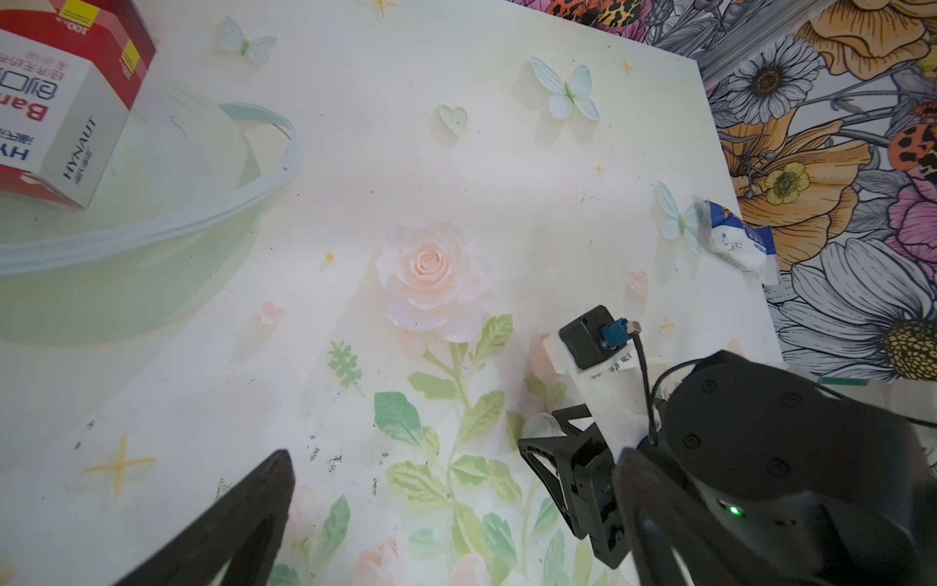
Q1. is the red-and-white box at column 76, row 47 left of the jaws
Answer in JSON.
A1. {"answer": true}

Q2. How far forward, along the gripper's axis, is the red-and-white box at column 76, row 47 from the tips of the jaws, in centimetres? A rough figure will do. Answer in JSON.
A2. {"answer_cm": 18}

